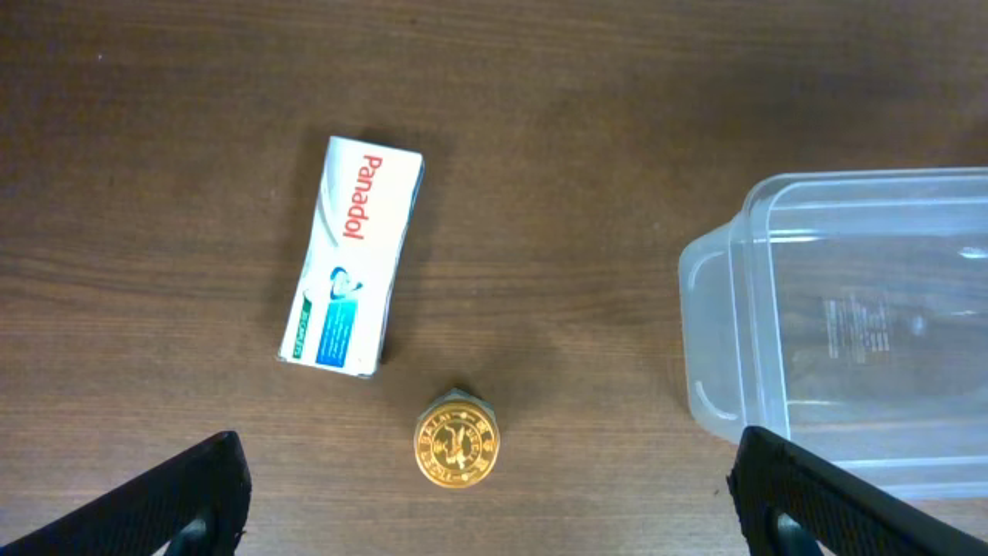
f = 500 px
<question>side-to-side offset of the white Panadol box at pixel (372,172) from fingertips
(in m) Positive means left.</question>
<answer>+0.065</answer>
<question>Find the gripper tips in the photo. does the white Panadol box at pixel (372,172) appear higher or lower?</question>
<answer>higher</answer>
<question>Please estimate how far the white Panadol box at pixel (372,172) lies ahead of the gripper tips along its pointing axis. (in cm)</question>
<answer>19.5</answer>
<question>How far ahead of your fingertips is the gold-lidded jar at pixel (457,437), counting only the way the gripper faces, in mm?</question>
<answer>103</answer>
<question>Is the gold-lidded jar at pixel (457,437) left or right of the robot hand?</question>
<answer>left</answer>
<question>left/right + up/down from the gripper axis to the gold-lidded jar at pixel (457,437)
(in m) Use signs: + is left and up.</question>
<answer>+0.017, -0.094</answer>
